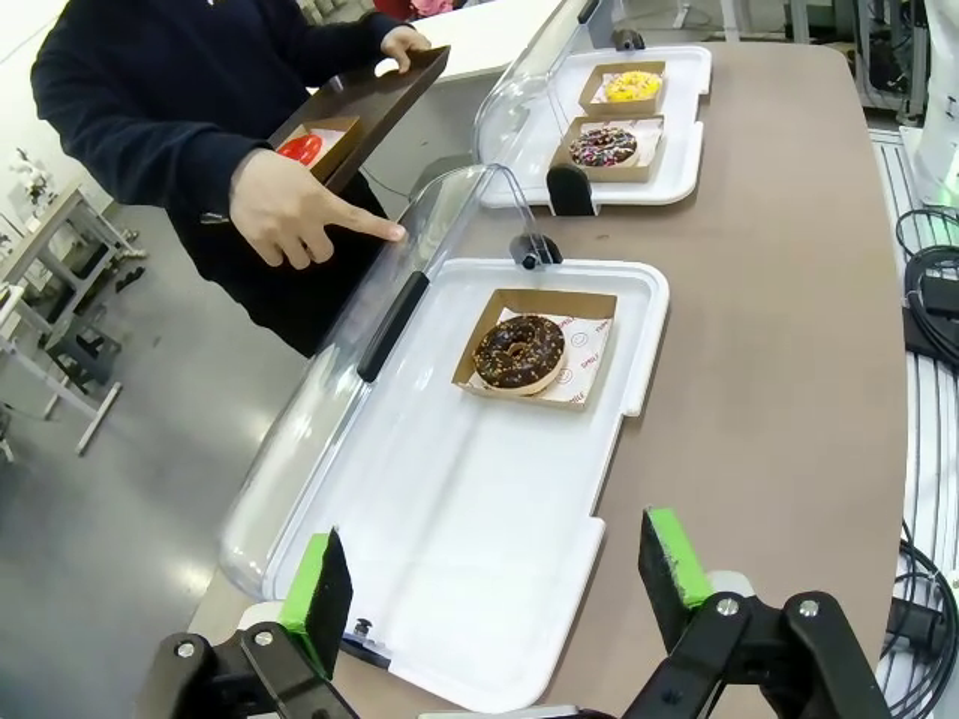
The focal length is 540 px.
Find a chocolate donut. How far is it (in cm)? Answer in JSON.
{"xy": [517, 358], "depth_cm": 52.1}
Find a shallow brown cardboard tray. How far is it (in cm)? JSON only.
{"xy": [588, 306], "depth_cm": 55.6}
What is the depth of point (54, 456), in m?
2.657
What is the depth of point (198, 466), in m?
2.073
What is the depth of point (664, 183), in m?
0.636
